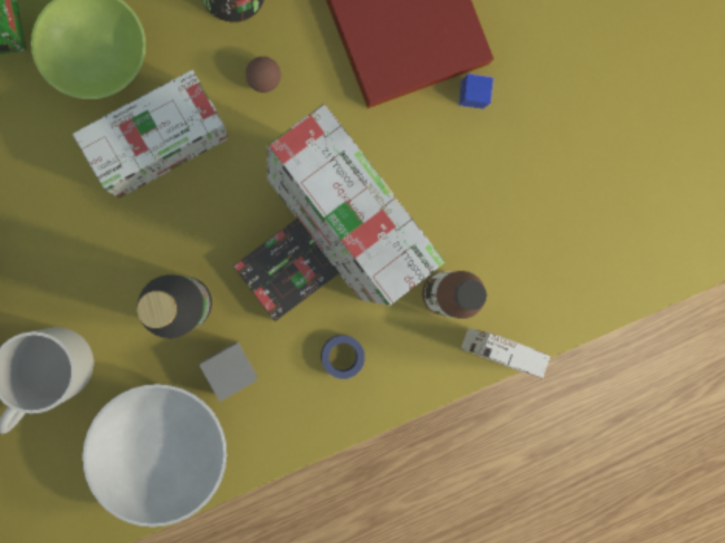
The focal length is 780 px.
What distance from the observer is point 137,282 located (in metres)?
0.857

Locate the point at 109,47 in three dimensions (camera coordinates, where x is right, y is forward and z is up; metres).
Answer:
(-0.282, 0.853, 0.250)

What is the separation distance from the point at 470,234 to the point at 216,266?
294mm

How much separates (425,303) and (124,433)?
363 millimetres

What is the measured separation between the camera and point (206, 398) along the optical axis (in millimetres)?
864

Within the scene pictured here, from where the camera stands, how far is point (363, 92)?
879mm

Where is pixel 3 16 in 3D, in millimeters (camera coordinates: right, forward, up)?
(-366, 778, 260)

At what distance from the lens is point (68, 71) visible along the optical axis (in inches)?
33.27

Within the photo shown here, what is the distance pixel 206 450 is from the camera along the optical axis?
2.789 feet

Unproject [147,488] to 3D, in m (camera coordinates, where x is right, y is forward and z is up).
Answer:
(-0.233, 0.843, -0.236)

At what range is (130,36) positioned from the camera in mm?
848

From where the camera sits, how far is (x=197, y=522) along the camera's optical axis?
1.669 m

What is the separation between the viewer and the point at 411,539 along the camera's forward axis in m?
1.726

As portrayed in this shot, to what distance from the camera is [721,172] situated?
3.099ft
